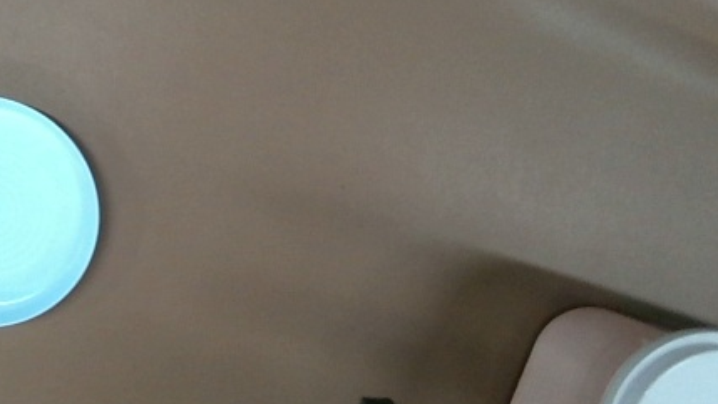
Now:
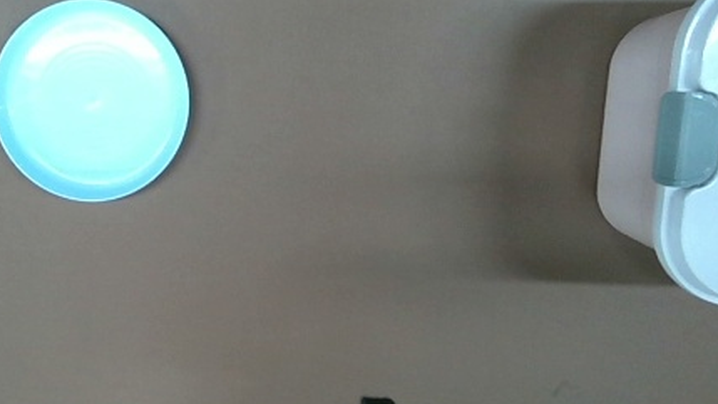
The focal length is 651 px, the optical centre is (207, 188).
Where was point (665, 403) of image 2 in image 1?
out of view
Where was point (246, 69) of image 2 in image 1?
[165, 228]
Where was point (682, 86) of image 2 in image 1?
out of view
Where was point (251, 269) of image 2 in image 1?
out of view
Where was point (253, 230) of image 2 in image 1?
[122, 400]
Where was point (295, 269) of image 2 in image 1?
out of view
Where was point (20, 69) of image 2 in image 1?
out of view
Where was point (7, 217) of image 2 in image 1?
out of view
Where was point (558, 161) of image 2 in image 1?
out of view
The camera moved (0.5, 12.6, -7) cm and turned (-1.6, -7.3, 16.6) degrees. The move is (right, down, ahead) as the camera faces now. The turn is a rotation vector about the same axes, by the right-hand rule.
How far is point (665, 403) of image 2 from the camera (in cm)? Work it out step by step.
Same point in image 1: out of view, so can't triangulate
Depth ≈ 62.5 cm
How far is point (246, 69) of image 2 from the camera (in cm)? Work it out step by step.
Same point in image 1: (165, 228)
Lens distortion: small
Corrected for the turn = (165, 228) rotated by (1.6, 7.3, -16.6) degrees = (257, 208)
Shift in y = 208 - 69 = 139 px
Pixels from centre = 208 - 188 = 20 px
Depth = (focal length * move down - pixels from centre * move ahead) / shift = (651 * 12.6 - 20 * (-7)) / 139 = (8202.6 - (-140)) / 139 = 8342.6 / 139 = 60.0 cm
